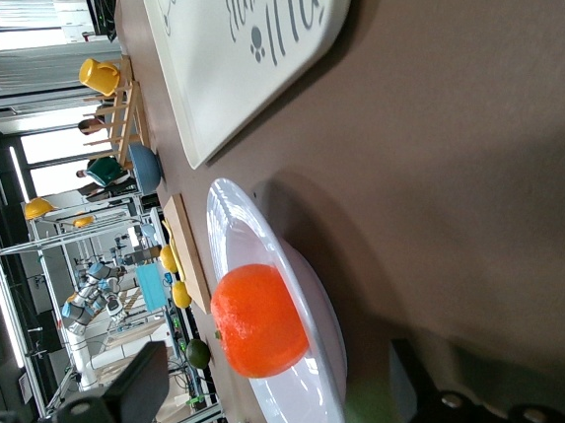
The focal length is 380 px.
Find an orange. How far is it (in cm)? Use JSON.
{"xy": [256, 318], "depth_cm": 21.2}
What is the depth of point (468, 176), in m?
0.112
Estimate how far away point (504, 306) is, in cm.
11.2
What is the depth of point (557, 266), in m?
0.094
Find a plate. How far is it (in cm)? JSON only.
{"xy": [300, 401], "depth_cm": 27.8}
